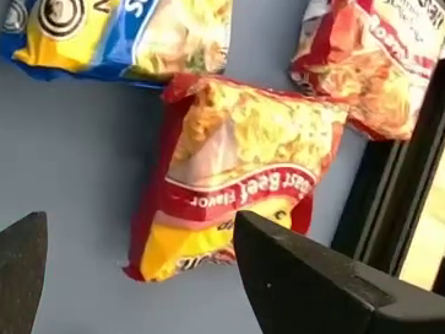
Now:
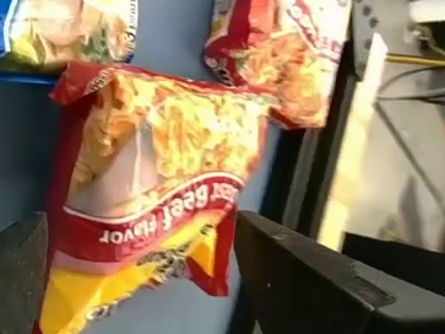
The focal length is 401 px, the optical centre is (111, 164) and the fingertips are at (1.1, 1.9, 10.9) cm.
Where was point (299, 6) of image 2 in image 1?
[384, 27]
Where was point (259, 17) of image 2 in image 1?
[340, 38]
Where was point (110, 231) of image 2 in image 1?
[199, 197]
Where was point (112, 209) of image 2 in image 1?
[201, 180]
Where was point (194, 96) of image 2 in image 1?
[271, 101]
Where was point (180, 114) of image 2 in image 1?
[258, 114]
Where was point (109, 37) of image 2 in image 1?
[206, 55]
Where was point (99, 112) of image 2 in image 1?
[196, 108]
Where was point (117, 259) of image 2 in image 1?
[202, 219]
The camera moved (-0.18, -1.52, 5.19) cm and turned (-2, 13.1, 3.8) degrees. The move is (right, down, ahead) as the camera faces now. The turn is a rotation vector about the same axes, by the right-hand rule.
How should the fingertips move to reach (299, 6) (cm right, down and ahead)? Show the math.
In image 1: (384, 27)
Lens distortion: small
Without the rotation = (384, 27) rotated by (2, -13.1, -3.8) degrees = (260, 14)
Parallax in x = 260 − 299 = -39 px
Pixels from centre = 260 − 111 = 149 px
Depth = (focal length × move right − pixels from centre × move ahead) / parallax = (401 × (-0.18) − 149 × 5.19) / (-39) = (-72.18 − 773.31) / (-39) = -845.49 / (-39) = 21.7 cm
Right of the camera = (x − centre x) × depth / focal length = (299 − 111) × 21.7 / 401 = 10.2 cm
Down from the camera = (y − centre y) × depth / focal length = (6 − 164) × 21.7 / 401 = -8.6 cm
From the fingertips = (right, down, depth) − fingertips = (10.2, -8.6, 21.7) − (1.1, 1.9, 10.9) = (9.1, -10.5, 10.8) cm
Between the fingers? no
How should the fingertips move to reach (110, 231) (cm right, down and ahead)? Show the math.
In image 1: (199, 197)
Lens distortion: small
Without the rotation = (199, 197) rotated by (2, -13.1, -3.8) degrees = (107, 180)
Parallax in y = 180 − 231 = -51 px
Pixels from centre = 180 − 164 = 16 px
Depth = (focal length × move down − pixels from centre × move ahead) / parallax = (401 × (-1.52) − 16 × 5.19) / (-51) = (-609.52 − 83.04) / (-51) = -692.56 / (-51) = 13.6 cm
Right of the camera = (x − centre x) × depth / focal length = (110 − 111) × 13.6 / 401 = 0.0 cm
Down from the camera = (y − centre y) × depth / focal length = (231 − 164) × 13.6 / 401 = 2.3 cm
From the fingertips = (right, down, depth) − fingertips = (0.0, 2.3, 13.6) − (1.1, 1.9, 10.9) = (-1.1, 0.4, 2.7) cm
Between the fingers? no
